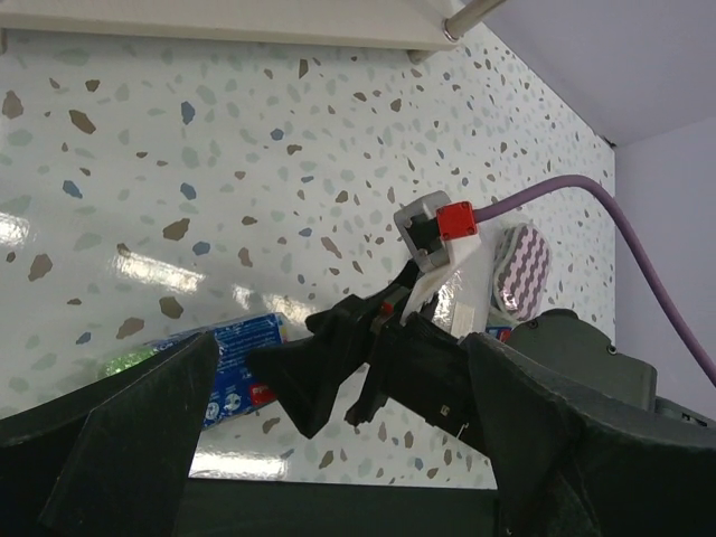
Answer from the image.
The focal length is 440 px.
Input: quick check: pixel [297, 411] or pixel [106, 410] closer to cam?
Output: Pixel [106, 410].
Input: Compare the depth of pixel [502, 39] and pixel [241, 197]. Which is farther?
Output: Pixel [502, 39].
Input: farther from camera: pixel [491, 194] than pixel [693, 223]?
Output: No.
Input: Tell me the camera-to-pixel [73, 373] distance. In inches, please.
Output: 12.3 inches.
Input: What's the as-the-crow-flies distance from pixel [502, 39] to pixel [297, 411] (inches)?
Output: 29.1 inches.
